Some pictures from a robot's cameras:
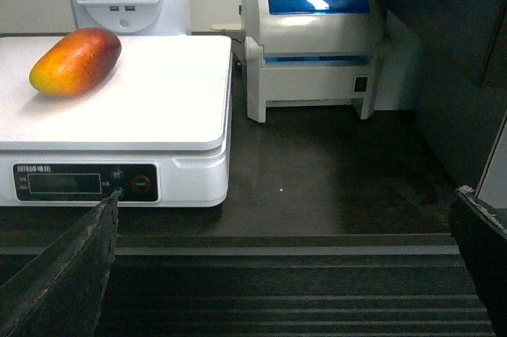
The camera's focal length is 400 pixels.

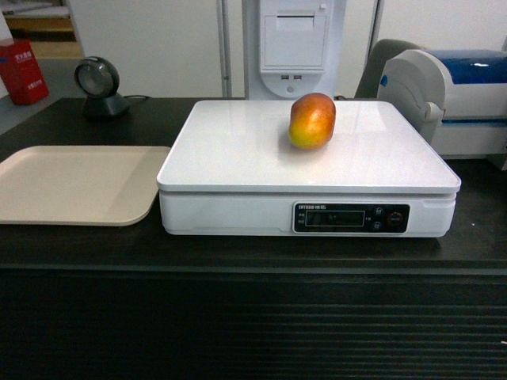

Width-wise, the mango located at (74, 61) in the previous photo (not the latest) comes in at 6cm.
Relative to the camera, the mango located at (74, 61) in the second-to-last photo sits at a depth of 41cm.
